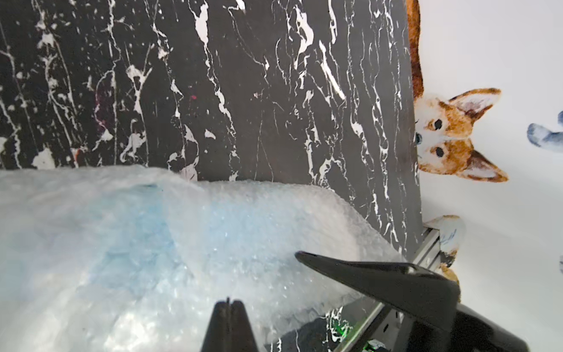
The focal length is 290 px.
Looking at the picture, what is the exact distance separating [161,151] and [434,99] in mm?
523

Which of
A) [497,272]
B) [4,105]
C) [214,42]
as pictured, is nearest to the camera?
[4,105]

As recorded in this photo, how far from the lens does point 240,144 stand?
0.791 feet

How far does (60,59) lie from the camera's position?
138 mm

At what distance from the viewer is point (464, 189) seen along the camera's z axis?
22.89 inches

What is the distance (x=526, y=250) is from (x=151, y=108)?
0.625 metres

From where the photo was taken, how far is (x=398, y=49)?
1.471 ft

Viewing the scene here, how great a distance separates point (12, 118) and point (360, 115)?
35.4cm

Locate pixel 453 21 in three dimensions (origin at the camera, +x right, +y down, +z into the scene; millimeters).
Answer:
(271, -236, 506)

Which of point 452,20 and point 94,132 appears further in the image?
point 452,20

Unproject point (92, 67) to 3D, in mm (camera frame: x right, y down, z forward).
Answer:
(-113, -61, 151)

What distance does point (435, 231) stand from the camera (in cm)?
62.5

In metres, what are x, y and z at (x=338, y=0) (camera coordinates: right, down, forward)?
(0.063, -0.188, 0.332)

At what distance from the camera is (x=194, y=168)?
0.209 metres

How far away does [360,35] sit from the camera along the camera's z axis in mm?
371

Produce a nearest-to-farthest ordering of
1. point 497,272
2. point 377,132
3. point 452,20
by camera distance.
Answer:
point 377,132 < point 452,20 < point 497,272

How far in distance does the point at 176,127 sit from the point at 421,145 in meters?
0.524

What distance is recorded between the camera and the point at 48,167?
13.9 cm

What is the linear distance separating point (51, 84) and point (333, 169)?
0.925 feet

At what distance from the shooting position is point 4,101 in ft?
0.398

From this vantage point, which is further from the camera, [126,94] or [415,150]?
[415,150]

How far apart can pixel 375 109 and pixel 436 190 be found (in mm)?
278
